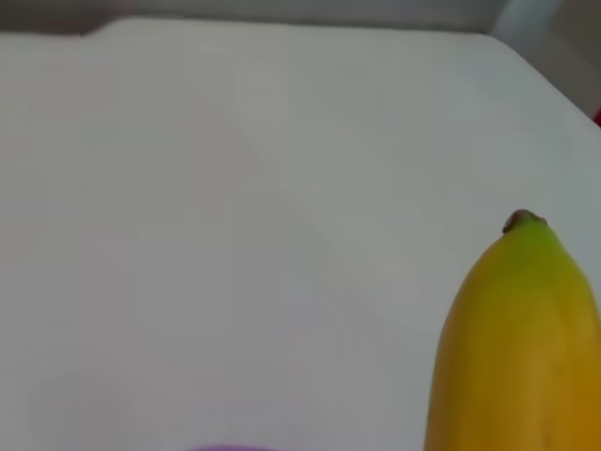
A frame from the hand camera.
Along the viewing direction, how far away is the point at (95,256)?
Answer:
About 41.5 centimeters from the camera.
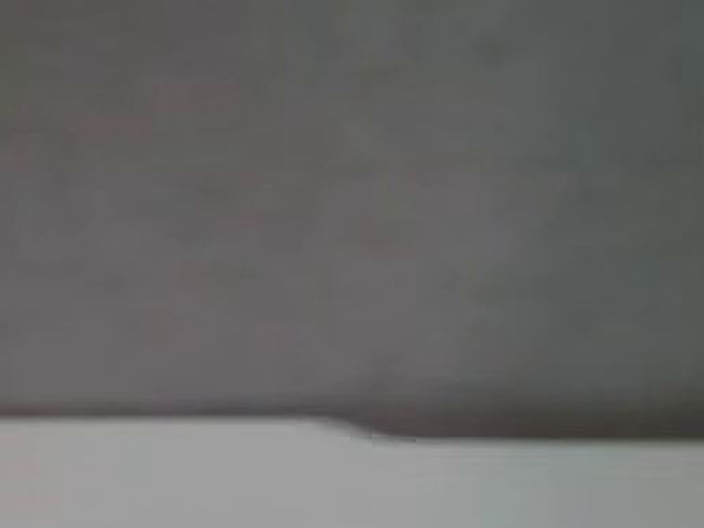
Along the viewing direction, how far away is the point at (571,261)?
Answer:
About 45.0 centimeters from the camera.
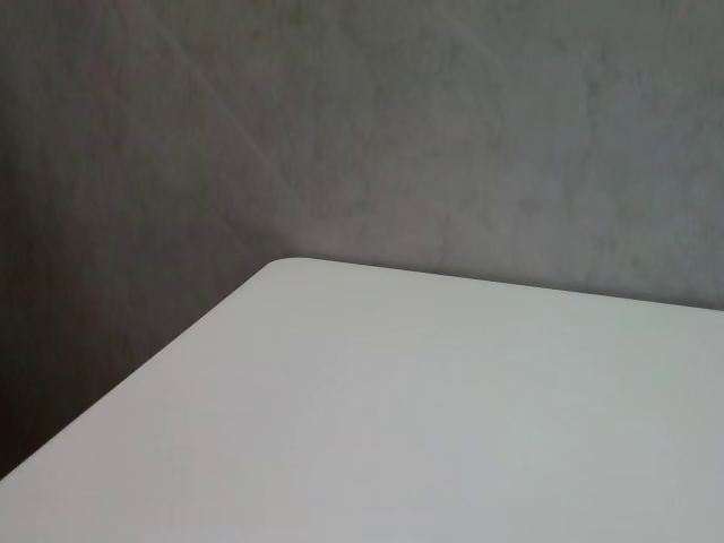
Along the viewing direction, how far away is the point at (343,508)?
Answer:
About 27.3 centimeters from the camera.
